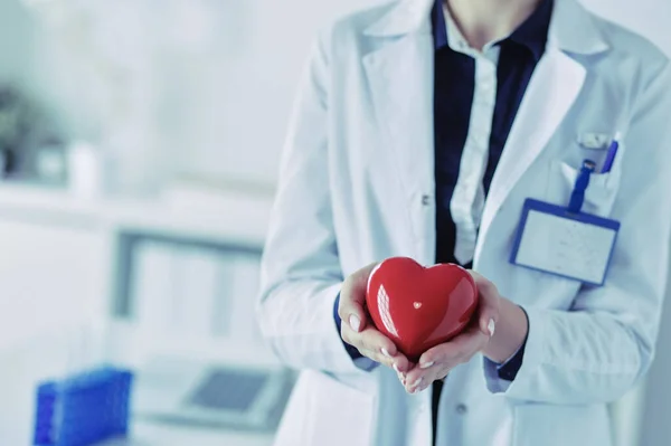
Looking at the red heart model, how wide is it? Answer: ~0.3 ft
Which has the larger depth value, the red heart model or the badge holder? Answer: the badge holder
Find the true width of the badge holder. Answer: ~0.3 ft
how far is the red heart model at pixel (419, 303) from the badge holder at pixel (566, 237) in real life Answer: ~0.9 ft
